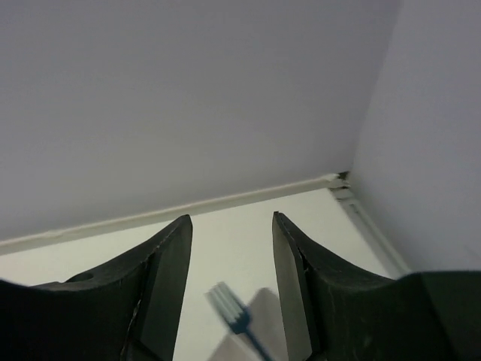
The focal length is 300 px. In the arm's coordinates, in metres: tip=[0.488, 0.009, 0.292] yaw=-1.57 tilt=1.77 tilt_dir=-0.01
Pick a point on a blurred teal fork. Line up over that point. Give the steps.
Blurred teal fork: at (234, 317)
Spot straight below the gripper: (242, 349)
Offset right in the picture ≈ -0.006 m
Offset up in the picture ≈ 0.021 m
Picture right, in the arm's axes = (cos(yaw), sin(yaw)) = (cos(-1.57), sin(-1.57)) = (0.001, -1.000)
Picture up, in the arm's axes = (-sin(yaw), cos(yaw)) = (1.000, 0.001)
Move = offset right · picture right + offset up · picture up = -0.006 · (0.001, -1.000) + 0.021 · (1.000, 0.001) = (0.021, 0.006) m
Goal = tip + move = (0.488, 0.009) + (0.021, 0.006) = (0.509, 0.015) m
Length of the move = √(0.021² + 0.006²) = 0.022 m
Lined up already (within 0.02 m)? 0.022 ≥ 0.02, so no
